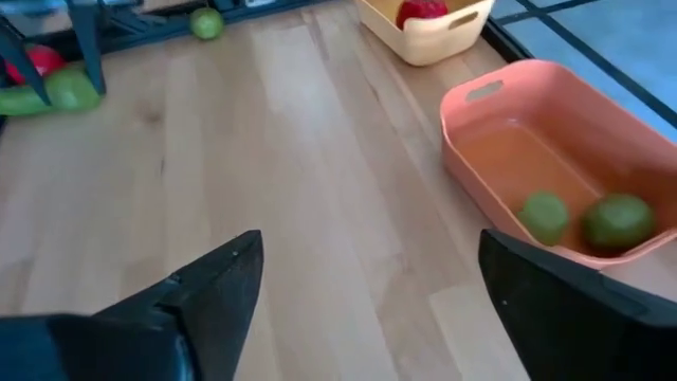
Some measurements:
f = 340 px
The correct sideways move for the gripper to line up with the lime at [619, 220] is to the right.
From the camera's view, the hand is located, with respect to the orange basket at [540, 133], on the left.
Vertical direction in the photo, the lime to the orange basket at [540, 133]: up.
